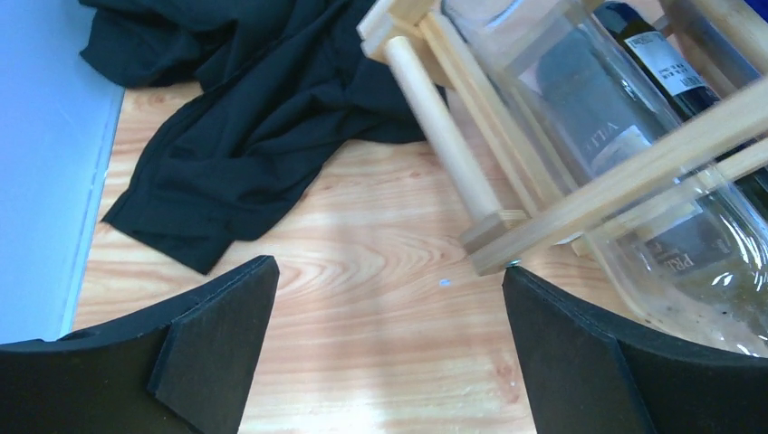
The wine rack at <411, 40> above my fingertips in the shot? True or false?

true

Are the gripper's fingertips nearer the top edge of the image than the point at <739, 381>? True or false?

true

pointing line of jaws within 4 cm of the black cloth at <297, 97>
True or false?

false

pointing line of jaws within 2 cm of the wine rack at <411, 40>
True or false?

false

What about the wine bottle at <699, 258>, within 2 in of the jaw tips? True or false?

false

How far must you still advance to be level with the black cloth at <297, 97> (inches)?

6.9 in

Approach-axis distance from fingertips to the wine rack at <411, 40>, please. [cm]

9.9 cm

